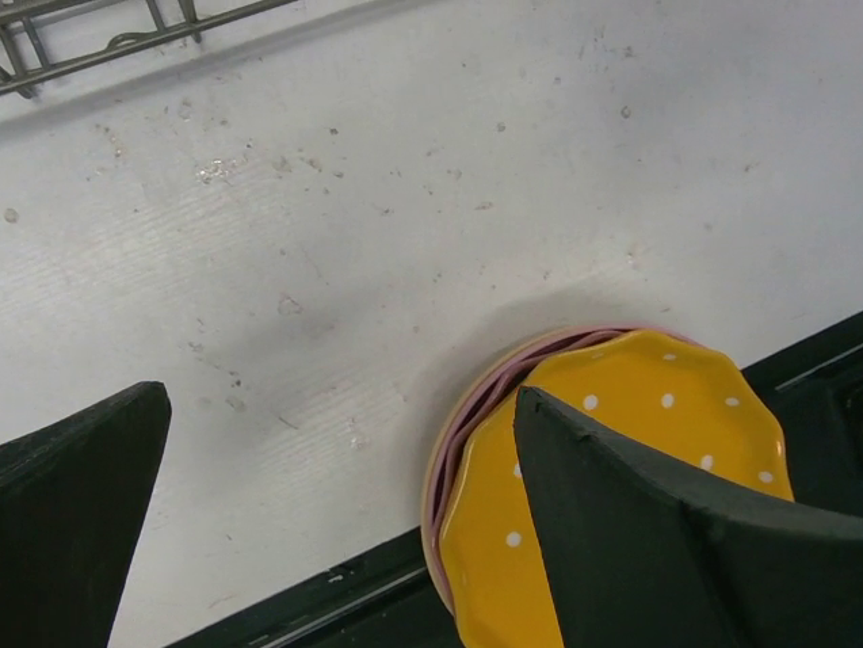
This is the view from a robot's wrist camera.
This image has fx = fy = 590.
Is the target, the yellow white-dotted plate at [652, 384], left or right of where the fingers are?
right
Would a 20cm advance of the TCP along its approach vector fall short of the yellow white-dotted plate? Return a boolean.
false
